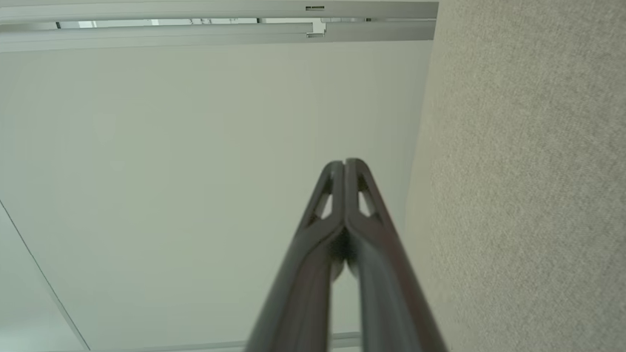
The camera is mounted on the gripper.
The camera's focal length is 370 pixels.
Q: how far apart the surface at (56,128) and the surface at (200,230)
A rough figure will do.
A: 37 cm
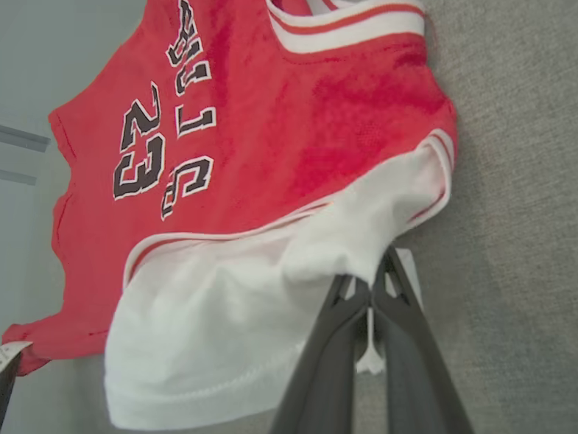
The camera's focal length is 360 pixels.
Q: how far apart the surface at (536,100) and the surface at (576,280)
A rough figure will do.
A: 6 cm
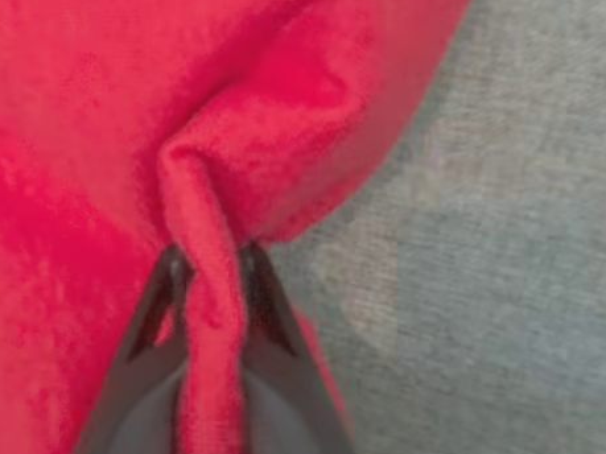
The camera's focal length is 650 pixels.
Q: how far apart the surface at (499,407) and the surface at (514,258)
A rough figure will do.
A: 3 cm
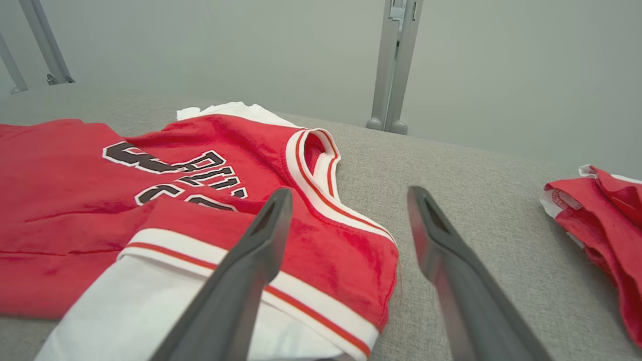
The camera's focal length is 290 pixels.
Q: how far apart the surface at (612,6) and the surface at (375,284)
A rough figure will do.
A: 68 cm
